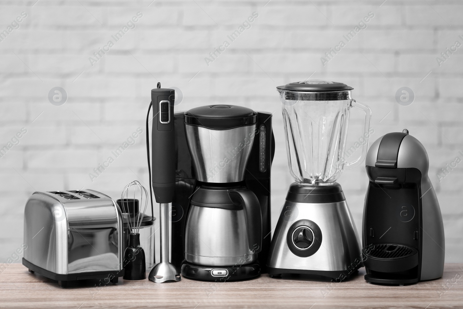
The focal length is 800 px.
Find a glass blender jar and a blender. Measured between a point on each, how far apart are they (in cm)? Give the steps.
Glass blender jar: at (318, 129), depth ≈ 164.4 cm
Blender: at (316, 184), depth ≈ 161.3 cm
Gap across the image ≈ 11.1 cm
Depth gap = 164.4 − 161.3 = 3.1 cm
Total distance = √(gap across the image² + depth gap²) = √(11.1² + 3.1²) = 11.5 cm
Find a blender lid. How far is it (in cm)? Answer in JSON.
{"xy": [314, 85], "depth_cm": 155.9}
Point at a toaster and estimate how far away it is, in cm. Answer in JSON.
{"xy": [73, 236], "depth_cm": 149.1}
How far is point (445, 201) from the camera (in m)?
1.994
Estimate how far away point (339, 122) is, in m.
1.642
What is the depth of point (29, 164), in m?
1.986
